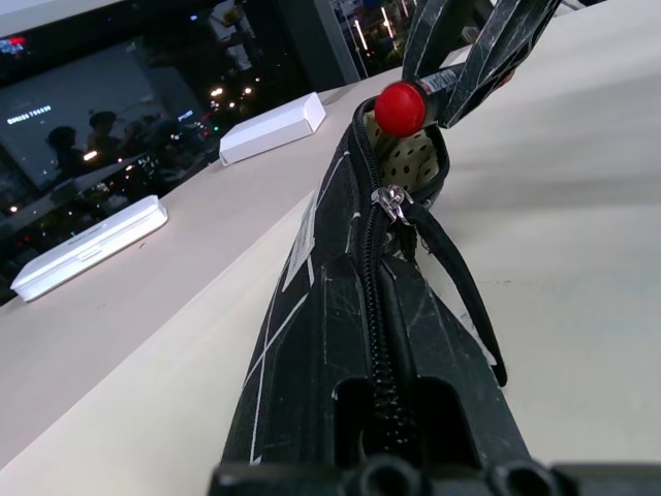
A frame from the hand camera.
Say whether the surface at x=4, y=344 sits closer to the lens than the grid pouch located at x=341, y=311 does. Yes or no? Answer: no
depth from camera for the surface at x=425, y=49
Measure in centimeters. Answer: 15.2 centimeters
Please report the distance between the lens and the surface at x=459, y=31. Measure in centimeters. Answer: 16.6 centimeters
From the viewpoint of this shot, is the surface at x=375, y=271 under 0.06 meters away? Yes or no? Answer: no
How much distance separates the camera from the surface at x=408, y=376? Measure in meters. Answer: 0.063 meters
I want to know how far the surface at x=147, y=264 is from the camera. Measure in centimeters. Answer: 43.5 centimeters
